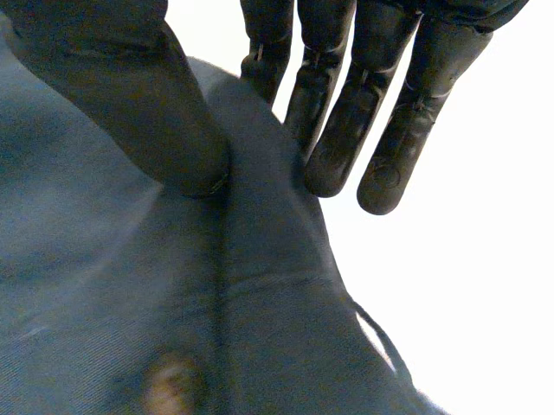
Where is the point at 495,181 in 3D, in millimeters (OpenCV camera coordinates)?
(379, -40, 579)

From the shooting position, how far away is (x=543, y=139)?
0.53 metres

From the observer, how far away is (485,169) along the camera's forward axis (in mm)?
583

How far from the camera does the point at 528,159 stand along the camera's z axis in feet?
1.80

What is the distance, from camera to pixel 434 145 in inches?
24.15

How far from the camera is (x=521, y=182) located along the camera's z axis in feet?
1.84

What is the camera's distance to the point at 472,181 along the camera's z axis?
1.962 ft

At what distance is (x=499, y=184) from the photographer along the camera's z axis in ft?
1.89

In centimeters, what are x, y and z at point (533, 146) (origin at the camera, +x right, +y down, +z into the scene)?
(41.4, -9.3, 53.9)

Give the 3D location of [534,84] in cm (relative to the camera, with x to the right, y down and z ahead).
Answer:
(40.0, -18.5, 51.8)

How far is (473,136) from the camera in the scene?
578mm

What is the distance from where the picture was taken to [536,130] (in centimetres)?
53.2

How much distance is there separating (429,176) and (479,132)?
0.11 meters
